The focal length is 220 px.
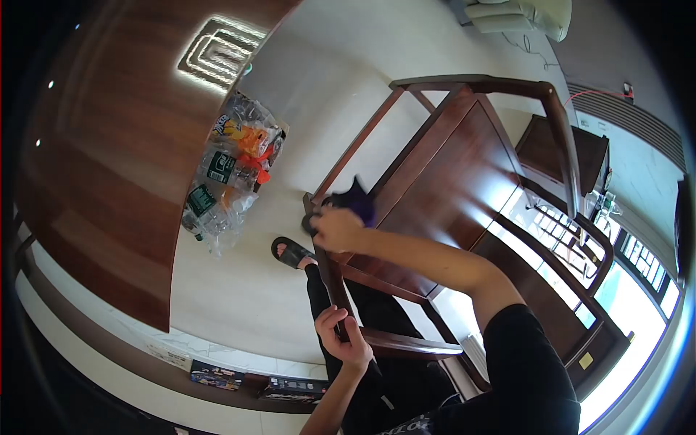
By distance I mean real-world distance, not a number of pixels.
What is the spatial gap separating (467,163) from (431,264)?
14.31 inches

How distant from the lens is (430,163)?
1.638ft

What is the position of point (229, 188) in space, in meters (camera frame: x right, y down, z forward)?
(-0.286, -0.097, 0.451)

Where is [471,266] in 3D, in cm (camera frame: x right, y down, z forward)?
(18.7, 5.8, 31.6)

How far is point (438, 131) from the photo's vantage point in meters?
0.454

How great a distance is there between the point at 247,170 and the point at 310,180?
0.436 meters

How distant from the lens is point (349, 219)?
0.456 meters

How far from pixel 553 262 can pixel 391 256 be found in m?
0.542

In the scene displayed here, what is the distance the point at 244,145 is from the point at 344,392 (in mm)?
539

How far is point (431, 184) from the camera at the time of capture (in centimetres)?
54.0

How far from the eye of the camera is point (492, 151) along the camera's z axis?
53.9cm

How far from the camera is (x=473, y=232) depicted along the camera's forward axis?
694 millimetres

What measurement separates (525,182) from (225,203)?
947mm

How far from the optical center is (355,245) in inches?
17.19

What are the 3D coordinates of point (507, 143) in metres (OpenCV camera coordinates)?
(0.474, -0.269, 0.526)

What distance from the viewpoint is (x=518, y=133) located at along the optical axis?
3.371ft

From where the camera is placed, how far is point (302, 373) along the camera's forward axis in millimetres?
1502
